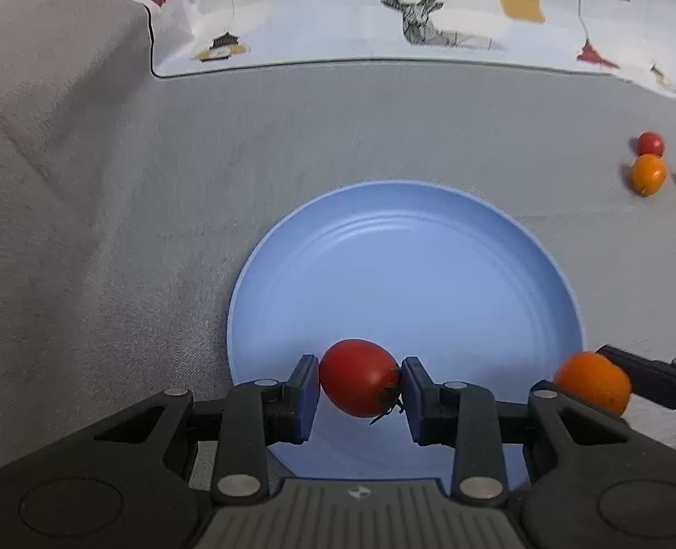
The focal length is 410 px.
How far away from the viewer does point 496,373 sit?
211 millimetres

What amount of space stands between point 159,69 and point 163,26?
48mm

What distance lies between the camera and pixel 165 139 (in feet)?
1.026

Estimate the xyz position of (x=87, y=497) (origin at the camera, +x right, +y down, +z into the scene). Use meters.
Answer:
(-0.042, 0.037, 0.051)

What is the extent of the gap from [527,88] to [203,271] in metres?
0.356

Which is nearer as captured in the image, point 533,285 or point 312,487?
point 312,487

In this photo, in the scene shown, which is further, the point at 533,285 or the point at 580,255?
the point at 580,255

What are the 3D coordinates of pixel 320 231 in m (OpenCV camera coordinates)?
(-0.011, -0.026, 0.246)

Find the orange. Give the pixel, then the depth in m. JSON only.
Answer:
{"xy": [590, 380], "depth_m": 0.144}

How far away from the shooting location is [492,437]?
75 millimetres

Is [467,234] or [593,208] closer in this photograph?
[467,234]

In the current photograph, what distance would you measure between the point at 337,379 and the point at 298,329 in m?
0.084

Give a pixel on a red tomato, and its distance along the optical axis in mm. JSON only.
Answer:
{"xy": [358, 377], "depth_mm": 137}

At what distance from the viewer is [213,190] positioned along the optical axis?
284 mm

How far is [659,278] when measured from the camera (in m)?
0.248

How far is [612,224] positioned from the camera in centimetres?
27.5

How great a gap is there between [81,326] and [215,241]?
0.105 meters

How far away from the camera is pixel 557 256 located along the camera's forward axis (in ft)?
0.848

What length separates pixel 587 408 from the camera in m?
0.082

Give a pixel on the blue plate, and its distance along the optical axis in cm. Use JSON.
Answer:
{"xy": [406, 261], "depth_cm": 24.5}
